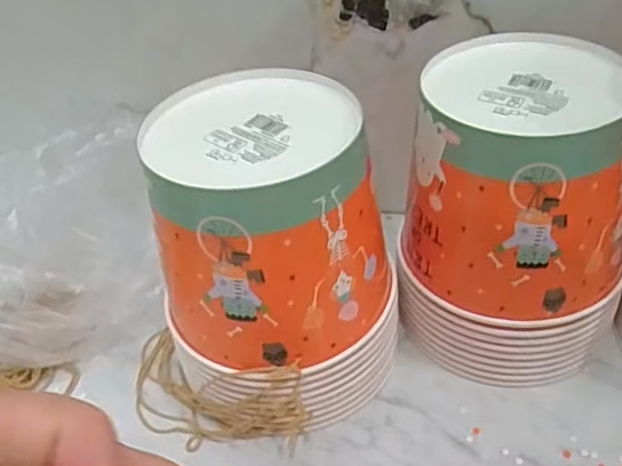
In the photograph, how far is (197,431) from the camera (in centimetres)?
45.3

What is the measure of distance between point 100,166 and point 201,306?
0.176m

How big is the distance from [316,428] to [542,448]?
152 mm

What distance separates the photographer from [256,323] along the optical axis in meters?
0.378

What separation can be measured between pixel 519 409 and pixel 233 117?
276 millimetres

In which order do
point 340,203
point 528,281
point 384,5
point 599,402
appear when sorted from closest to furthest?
point 340,203 < point 528,281 < point 599,402 < point 384,5

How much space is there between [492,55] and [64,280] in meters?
0.345

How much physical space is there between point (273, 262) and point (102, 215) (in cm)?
20.7

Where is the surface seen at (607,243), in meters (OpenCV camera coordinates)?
(0.185, 0.007, 0.388)

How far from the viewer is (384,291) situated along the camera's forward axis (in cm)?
43.1

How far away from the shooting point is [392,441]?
1.413ft

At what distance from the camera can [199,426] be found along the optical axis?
0.456 meters

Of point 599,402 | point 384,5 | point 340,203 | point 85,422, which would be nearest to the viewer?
point 85,422

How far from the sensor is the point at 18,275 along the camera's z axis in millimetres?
508

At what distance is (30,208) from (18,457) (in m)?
0.414

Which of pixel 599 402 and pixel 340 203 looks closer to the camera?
pixel 340 203

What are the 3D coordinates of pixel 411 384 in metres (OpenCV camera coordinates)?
(0.073, 0.110, 0.462)

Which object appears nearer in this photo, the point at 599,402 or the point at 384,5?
the point at 599,402

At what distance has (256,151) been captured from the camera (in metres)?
0.369

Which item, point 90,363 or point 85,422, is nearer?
point 85,422

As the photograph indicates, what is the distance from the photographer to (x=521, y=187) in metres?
0.354

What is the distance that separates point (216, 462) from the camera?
43.4cm

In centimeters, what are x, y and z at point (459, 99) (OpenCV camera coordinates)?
(9.1, -8.2, 38.9)
